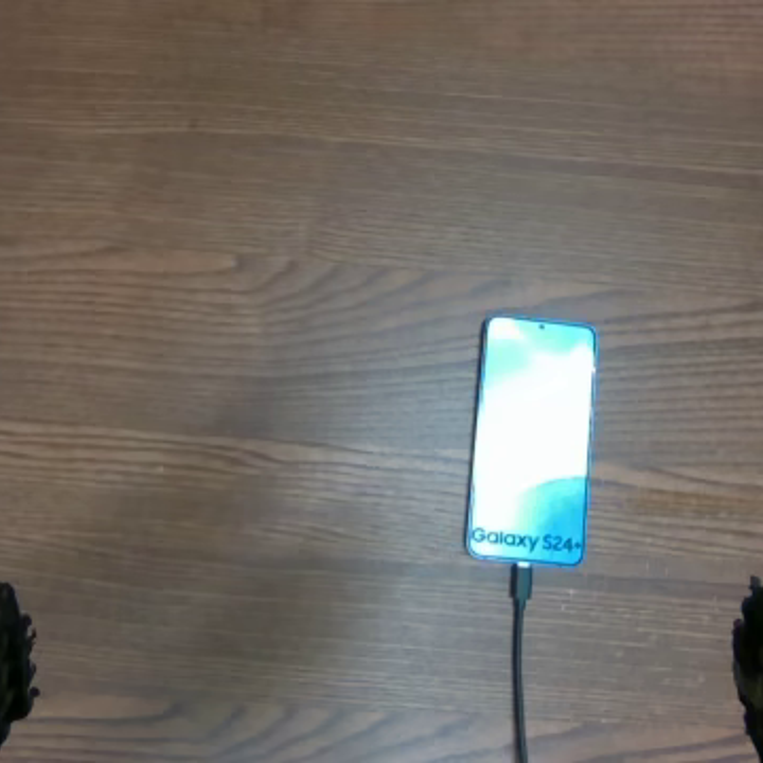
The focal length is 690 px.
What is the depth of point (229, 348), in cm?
45.2
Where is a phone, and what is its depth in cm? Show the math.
Position in the image: (539, 352)
Opposite edges: (524, 561), (541, 320)
Size in pixels = √((541 − 524)² + (561 − 320)²) = 242 px
Actual size ≈ 15.6 cm
Depth = focal length × actual size ÷ size in pixels = 690 × 15.6 ÷ 242 = 44.5 cm
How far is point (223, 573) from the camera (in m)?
0.430
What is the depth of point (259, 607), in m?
0.428
